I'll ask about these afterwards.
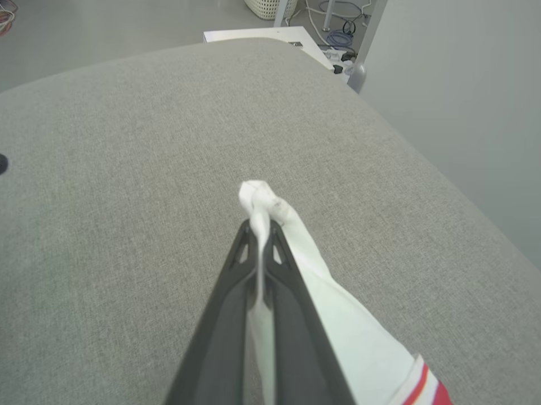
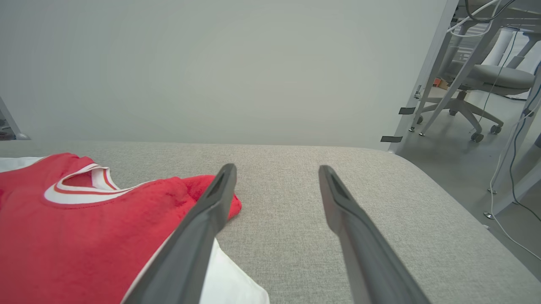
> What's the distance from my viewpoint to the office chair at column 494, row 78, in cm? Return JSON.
{"value_cm": 121.3}
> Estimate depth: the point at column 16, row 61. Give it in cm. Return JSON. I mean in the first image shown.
{"value_cm": 102.3}
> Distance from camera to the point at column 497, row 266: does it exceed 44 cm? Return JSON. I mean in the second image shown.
{"value": false}
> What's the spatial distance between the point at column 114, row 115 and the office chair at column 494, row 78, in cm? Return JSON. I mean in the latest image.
{"value_cm": 197.0}
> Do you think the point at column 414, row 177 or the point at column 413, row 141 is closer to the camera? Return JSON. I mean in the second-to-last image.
{"value": "point at column 414, row 177"}
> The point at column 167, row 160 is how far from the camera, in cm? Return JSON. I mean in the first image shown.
{"value_cm": 27.2}
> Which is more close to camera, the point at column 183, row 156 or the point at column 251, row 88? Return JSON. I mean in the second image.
{"value": "point at column 183, row 156"}
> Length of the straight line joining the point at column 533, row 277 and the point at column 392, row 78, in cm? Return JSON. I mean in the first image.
{"value_cm": 46.4}
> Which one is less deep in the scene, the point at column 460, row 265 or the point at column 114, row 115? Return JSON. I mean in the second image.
{"value": "point at column 460, row 265"}
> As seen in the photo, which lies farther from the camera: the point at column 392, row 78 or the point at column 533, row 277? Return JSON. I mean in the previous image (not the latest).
{"value": "point at column 392, row 78"}
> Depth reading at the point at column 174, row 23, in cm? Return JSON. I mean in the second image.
{"value_cm": 46.8}
